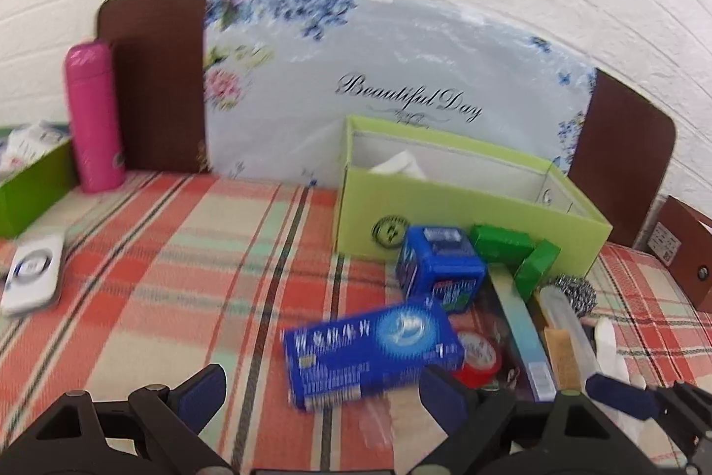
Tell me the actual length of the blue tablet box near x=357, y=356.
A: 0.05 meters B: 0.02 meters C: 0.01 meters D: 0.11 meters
D
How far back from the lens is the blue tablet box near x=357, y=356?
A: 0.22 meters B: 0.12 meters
A
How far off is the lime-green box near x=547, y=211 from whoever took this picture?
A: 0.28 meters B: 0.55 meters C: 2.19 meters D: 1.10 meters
A
